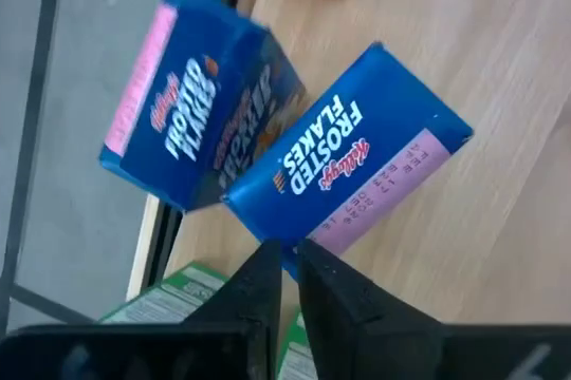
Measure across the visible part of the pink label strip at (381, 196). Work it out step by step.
Actual span ≈ 1.1 cm
Edge pixels: (367, 181), (391, 208)
Apparent span = √((391 - 367)² + (208 - 181)²) = 36 px
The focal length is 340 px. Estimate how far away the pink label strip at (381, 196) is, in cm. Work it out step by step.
Depth = focal length × actual span / apparent span = 340 × 1.1 / 36 = 10.4 cm
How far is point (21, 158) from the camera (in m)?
1.422
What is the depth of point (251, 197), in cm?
11.0
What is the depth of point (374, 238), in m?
0.223
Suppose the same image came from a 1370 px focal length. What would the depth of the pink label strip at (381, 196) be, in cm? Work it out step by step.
Depth = focal length × actual span / apparent span = 1370 × 1.1 / 36 = 41.9 cm
